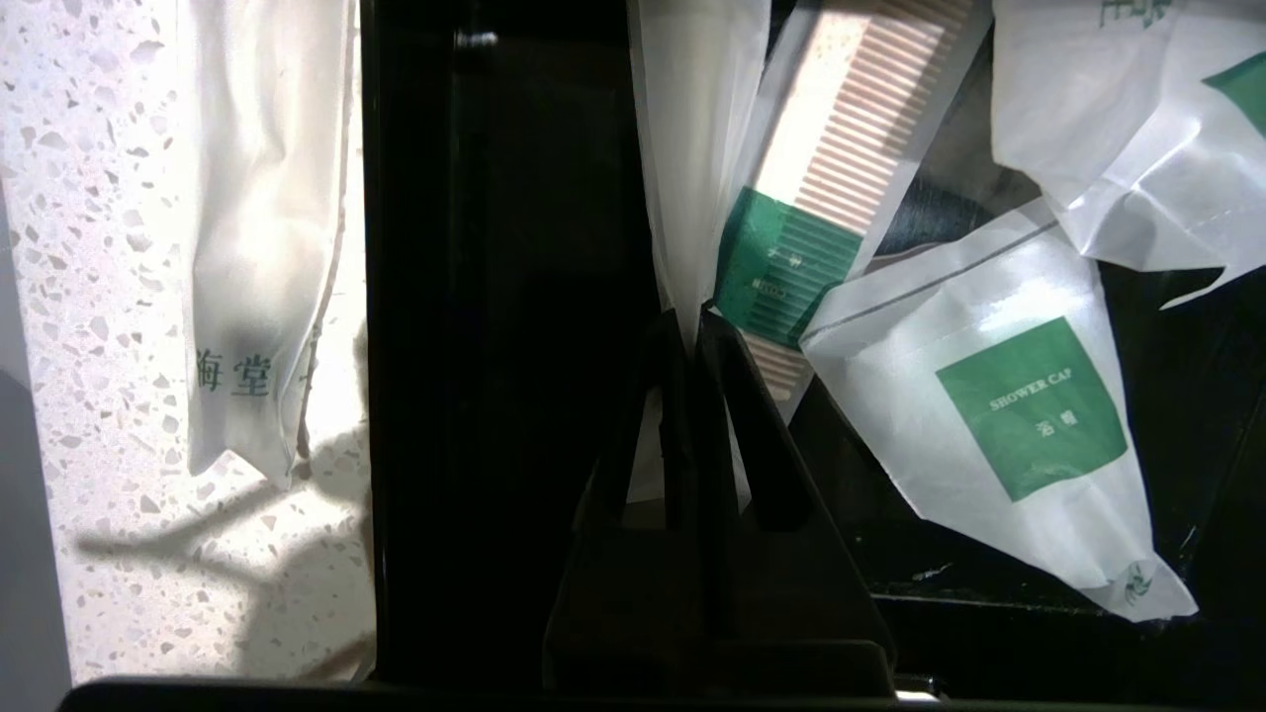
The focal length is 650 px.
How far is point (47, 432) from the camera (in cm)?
16.9
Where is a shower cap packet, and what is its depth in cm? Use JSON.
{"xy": [1019, 415], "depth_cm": 12.1}
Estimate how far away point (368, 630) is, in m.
0.18
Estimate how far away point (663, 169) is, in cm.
13.8
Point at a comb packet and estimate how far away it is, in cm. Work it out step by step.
Position in the image: (841, 168)
Edges: (746, 140), (893, 214)
Size in pixels = sqrt((893 - 746)^2 + (214 - 140)^2) = 165 px
Real size ≈ 3.6 cm
Depth = focal length * real size / size in pixels = 650 * 3.6 / 165 = 14.2 cm
